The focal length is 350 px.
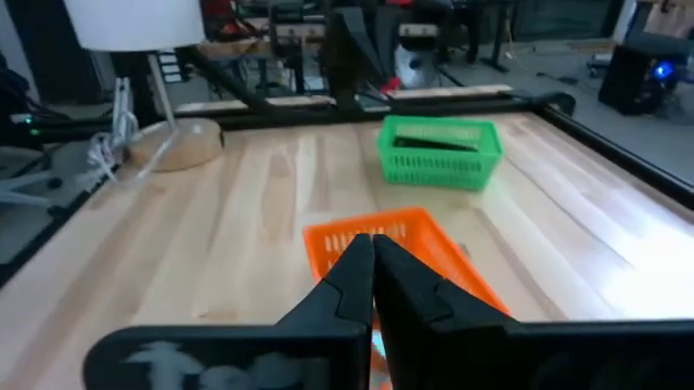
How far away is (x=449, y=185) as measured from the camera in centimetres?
45.4

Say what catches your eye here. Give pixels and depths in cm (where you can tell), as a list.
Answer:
- stapler [421,143]
- green bin [439,166]: 44.4 cm

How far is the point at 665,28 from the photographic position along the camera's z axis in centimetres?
296.7

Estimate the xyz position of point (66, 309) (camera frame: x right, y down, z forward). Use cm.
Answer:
(-24.4, 10.1, 30.7)

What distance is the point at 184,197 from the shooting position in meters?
0.456

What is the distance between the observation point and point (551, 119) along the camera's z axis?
62.7 centimetres

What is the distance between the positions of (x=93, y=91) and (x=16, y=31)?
0.688 metres

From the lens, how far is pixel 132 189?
47.9 cm

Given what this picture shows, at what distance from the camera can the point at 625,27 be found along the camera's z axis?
3.546m

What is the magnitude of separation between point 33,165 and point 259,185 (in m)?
2.824

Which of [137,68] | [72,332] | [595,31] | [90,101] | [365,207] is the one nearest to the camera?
[72,332]

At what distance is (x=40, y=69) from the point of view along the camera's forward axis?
10.751ft

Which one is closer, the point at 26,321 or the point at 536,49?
the point at 26,321

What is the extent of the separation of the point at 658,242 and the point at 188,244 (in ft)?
1.596

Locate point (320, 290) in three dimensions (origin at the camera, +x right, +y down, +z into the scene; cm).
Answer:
(-0.5, 1.9, 7.0)

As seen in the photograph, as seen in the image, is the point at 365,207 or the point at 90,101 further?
the point at 90,101

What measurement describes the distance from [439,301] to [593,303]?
0.305 metres

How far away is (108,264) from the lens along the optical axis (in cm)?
35.3
